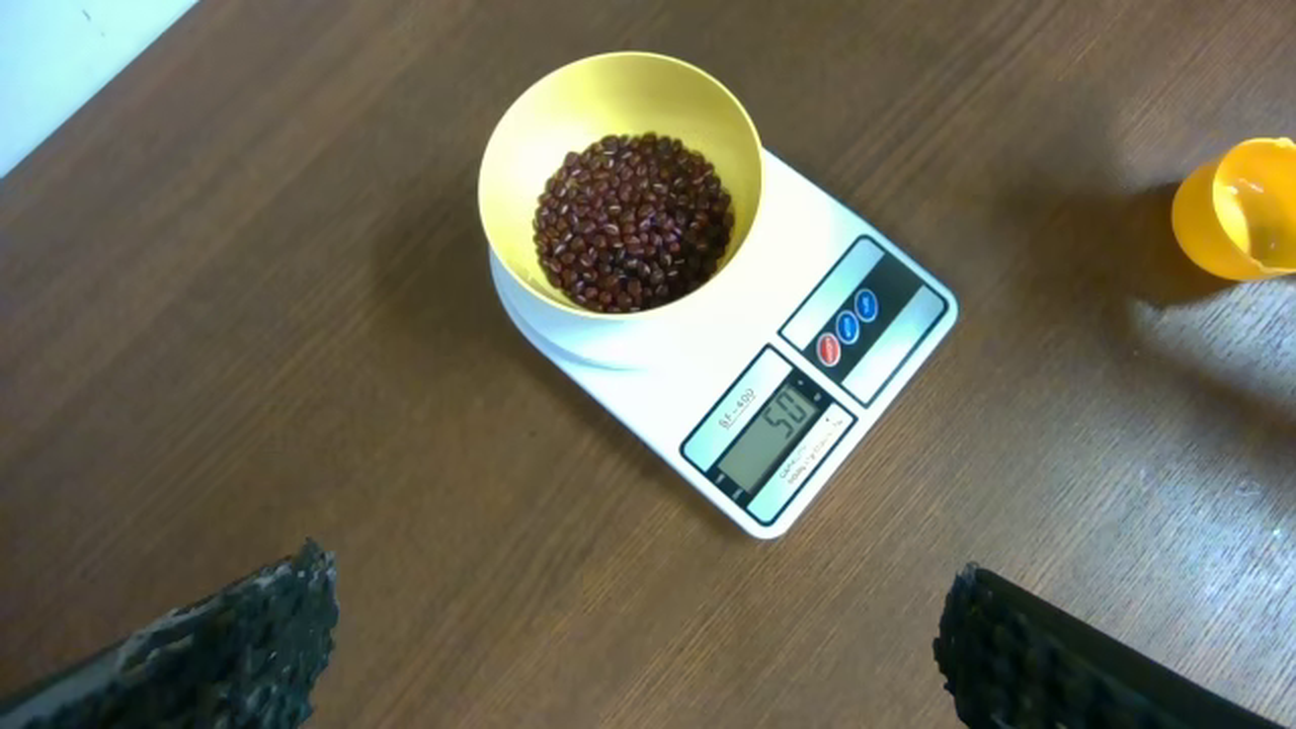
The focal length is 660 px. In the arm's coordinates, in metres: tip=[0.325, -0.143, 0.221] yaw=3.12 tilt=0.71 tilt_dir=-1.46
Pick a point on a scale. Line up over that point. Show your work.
Scale: at (813, 414)
Spot straight below the gripper: (698, 554)
Error right in the picture ~ 0.055 m
Error up in the picture ~ 0.064 m
Picture right, in the arm's axes = (cos(yaw), sin(yaw)) = (cos(3.12), sin(3.12)) = (-1.000, 0.022)
Picture up, in the arm's axes = (-sin(yaw), cos(yaw)) = (-0.022, -1.000)
Move = error right * picture right + error up * picture up = 0.055 * (-1.000, 0.022) + 0.064 * (-0.022, -1.000) = (-0.056, -0.063) m
New position = tip + move = (0.325, -0.143) + (-0.056, -0.063) = (0.269, -0.206) m
Distance to move = sqrt((-0.056)**2 + (-0.063)**2) = 0.084 m
Lined up before the move (within 0.02 m)? 0.084 >= 0.02, so no
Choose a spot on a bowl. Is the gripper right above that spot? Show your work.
Bowl: at (620, 187)
Spot straight below the gripper: (698, 554)
Error right in the picture ~ -0.034 m
Error up in the picture ~ 0.168 m
Picture right, in the arm's axes = (cos(yaw), sin(yaw)) = (cos(3.12), sin(3.12)) = (-1.000, 0.022)
Picture up, in the arm's axes = (-sin(yaw), cos(yaw)) = (-0.022, -1.000)
Move = error right * picture right + error up * picture up = -0.034 * (-1.000, 0.022) + 0.168 * (-0.022, -1.000) = (0.030, -0.169) m
New position = tip + move = (0.325, -0.143) + (0.030, -0.169) = (0.355, -0.312) m
Distance to move = sqrt(0.030**2 + (-0.169)**2) = 0.172 m
Lined up (within 0.02 m)? 0.172 >= 0.02, so no
